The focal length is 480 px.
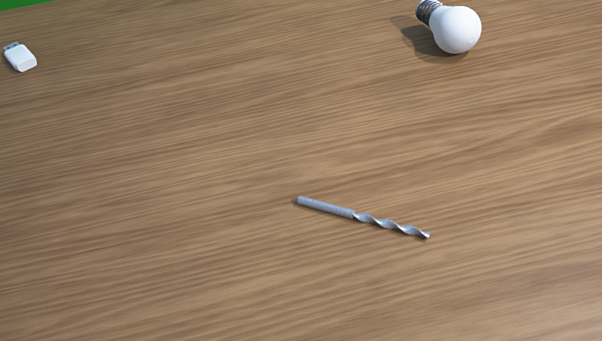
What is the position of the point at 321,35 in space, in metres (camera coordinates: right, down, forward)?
(0.015, -0.099, 0.352)

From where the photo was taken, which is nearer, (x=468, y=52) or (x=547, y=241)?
(x=547, y=241)

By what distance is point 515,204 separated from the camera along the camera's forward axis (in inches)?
8.84

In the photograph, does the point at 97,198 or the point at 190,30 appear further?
the point at 190,30

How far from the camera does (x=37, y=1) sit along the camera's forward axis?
2.052ft

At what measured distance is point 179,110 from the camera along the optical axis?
312 mm

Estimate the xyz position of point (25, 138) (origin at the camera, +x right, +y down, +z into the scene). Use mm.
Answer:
(-178, -21, 313)

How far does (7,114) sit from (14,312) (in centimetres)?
17.0

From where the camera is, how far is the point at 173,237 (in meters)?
0.239

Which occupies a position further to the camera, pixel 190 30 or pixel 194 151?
pixel 190 30

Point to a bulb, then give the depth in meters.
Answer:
(450, 24), 0.295 meters

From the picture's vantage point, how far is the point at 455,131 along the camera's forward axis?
26.4 cm

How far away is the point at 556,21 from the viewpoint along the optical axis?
32.4 cm

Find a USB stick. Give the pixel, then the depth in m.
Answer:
(19, 57), 0.374 m

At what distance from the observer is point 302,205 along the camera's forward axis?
0.794 feet

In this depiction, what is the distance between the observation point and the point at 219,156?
276 millimetres

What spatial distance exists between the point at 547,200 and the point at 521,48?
12.9 cm

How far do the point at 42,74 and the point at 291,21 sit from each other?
0.194m

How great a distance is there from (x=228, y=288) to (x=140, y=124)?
0.142m
